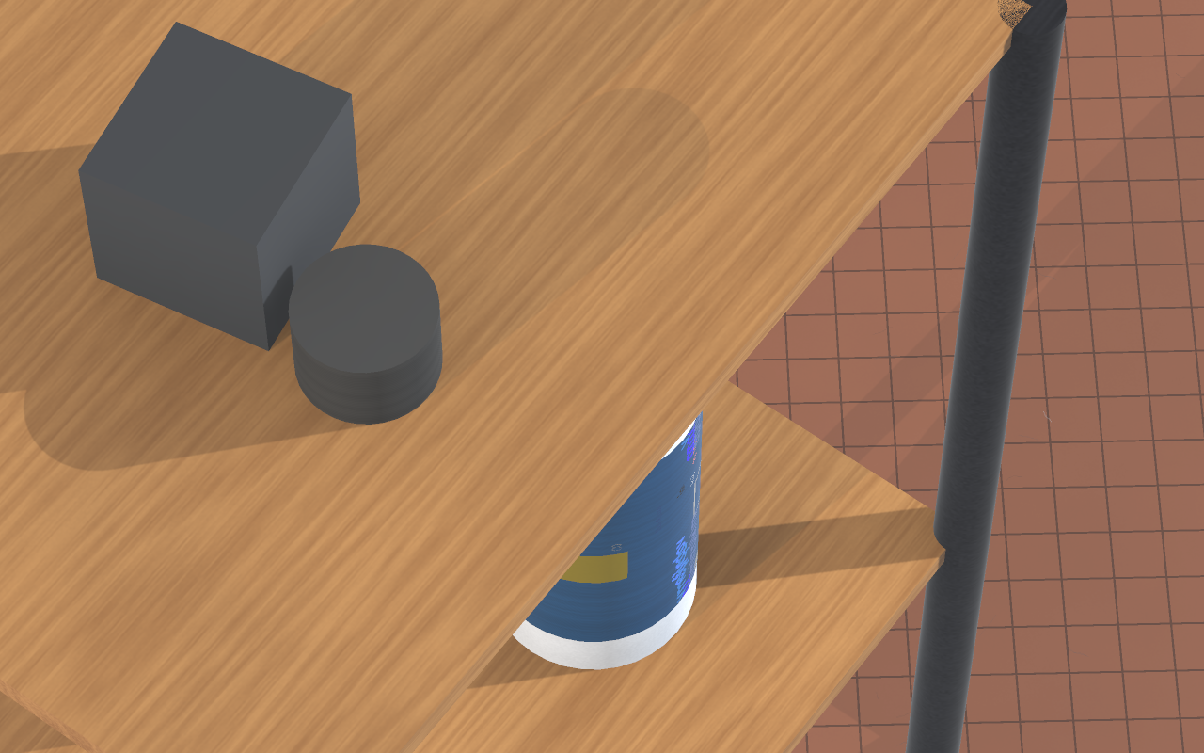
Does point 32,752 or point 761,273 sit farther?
point 32,752

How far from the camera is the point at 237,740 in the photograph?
35.94 inches

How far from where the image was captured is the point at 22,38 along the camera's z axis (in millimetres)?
997

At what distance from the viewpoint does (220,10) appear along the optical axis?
1.00m

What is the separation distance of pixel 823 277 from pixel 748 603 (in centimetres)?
60.5

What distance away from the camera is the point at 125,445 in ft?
3.10

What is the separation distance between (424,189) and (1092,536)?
2.573 feet

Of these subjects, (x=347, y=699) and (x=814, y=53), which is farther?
(x=814, y=53)

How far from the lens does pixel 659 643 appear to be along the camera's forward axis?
117.8 cm

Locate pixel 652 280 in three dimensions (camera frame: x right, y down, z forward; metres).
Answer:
(0.010, -0.020, 0.966)

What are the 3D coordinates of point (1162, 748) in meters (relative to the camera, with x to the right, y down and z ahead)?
(0.199, 0.132, 1.682)

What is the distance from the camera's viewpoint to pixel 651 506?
1114mm

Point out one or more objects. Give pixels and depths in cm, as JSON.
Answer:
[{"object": "cube", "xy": [220, 184], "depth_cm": 93.1}]

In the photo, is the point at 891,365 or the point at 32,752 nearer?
the point at 32,752

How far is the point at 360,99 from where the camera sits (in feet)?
3.25

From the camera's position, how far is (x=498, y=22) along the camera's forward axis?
99.9 centimetres

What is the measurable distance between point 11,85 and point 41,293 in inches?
2.06

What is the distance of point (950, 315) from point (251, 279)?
0.86 meters
